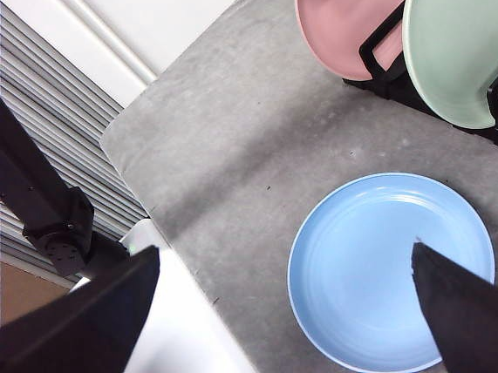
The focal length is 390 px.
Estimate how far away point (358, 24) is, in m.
0.53
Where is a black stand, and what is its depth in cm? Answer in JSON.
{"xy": [52, 217], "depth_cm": 46.7}
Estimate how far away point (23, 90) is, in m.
1.32
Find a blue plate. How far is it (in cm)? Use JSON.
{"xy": [375, 278], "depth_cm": 39.3}
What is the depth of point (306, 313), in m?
0.39
